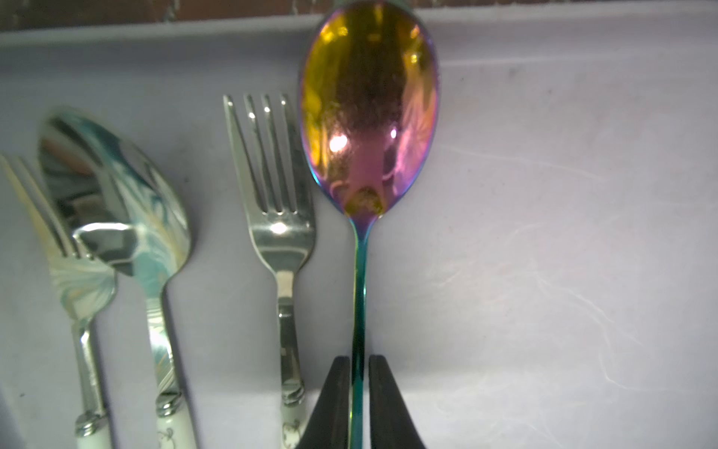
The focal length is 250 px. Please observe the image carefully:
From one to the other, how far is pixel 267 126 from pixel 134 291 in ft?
0.255

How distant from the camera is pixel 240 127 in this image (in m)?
0.083

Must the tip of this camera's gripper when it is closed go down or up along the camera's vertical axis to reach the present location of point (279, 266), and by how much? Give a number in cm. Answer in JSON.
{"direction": "up", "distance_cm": 3.6}

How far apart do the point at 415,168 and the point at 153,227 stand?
0.083 meters

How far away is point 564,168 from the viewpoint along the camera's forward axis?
0.087m

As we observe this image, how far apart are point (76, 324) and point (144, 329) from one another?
0.079 ft

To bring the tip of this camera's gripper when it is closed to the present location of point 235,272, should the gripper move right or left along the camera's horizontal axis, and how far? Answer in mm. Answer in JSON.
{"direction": "left", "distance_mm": 46}

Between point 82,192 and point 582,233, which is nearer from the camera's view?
point 82,192

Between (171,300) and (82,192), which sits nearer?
(82,192)

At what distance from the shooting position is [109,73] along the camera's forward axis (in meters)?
0.078

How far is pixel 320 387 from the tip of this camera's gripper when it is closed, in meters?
0.023

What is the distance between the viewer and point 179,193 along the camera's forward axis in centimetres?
8.7

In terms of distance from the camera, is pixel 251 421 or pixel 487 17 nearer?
pixel 487 17

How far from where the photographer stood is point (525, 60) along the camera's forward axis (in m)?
0.079

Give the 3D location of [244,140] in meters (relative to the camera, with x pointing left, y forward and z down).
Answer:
(0.038, 0.084, -0.026)

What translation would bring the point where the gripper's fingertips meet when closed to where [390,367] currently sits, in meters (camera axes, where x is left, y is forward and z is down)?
(-0.013, 0.008, 0.004)

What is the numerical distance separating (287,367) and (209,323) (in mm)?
34

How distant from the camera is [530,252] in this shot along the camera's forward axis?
93 millimetres

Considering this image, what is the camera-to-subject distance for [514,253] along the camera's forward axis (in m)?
0.093

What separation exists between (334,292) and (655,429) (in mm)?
154

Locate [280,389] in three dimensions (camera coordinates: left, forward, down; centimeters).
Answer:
(3.2, 10.4, 6.4)

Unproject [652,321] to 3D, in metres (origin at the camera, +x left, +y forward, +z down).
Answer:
(-0.117, 0.100, 0.037)

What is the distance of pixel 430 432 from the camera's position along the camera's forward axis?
11.0 centimetres

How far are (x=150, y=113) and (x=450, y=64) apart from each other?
0.098 metres

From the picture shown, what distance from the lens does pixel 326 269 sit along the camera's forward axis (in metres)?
0.094
